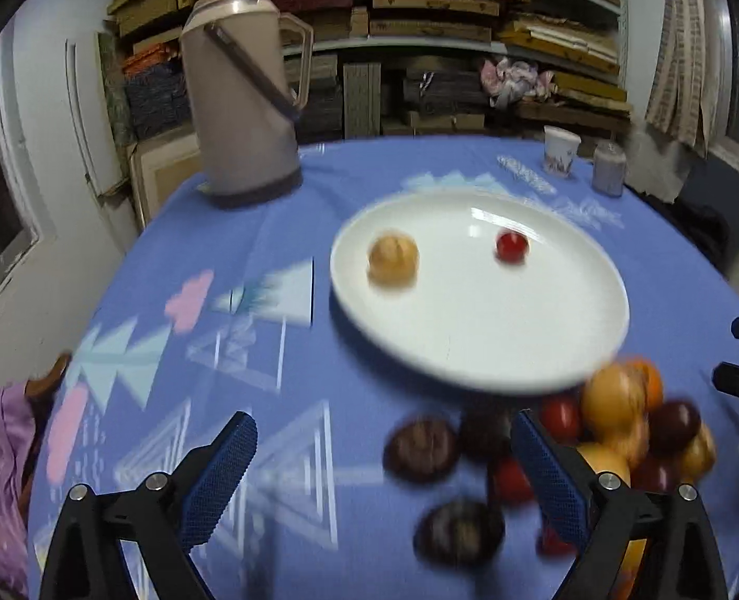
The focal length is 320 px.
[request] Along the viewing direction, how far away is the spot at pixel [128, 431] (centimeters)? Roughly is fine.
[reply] roughly 18 centimeters
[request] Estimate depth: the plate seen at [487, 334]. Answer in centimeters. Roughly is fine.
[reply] roughly 23 centimeters
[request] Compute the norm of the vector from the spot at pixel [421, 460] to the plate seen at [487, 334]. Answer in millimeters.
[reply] roughly 113 millimeters
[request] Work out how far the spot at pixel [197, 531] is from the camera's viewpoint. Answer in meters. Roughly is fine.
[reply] roughly 0.06 meters
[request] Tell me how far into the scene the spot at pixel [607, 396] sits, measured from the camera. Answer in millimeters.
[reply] roughly 130 millimeters
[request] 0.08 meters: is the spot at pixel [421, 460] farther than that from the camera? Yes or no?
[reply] yes
